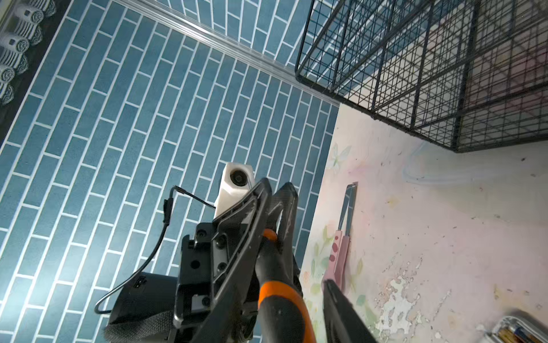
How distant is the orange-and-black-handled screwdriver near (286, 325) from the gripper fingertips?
0.022m.
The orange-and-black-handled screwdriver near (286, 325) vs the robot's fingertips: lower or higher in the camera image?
Lower.
